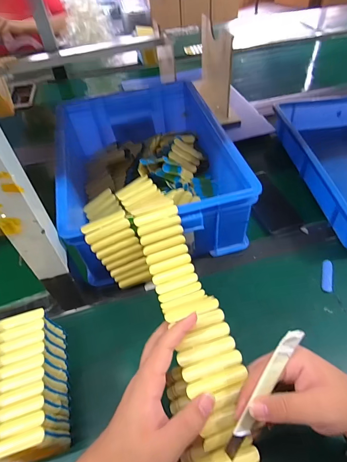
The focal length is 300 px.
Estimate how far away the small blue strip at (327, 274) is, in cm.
51.6
